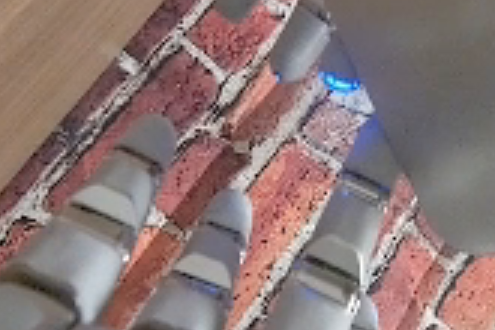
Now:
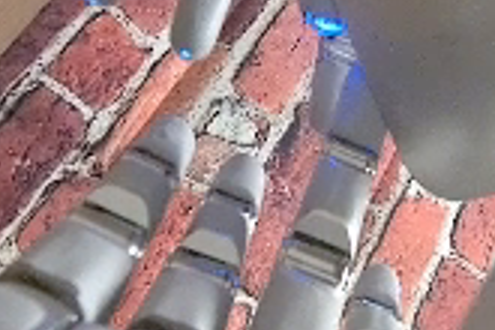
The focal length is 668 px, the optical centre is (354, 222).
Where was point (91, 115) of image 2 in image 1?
[223, 79]
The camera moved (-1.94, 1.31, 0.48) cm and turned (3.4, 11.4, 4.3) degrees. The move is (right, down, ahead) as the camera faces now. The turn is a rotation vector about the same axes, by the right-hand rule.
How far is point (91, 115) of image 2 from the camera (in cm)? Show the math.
Same point in image 1: (223, 79)
Lens distortion: small, but non-square pixels can throw off triangulation
Estimated depth ≈ 57.8 cm
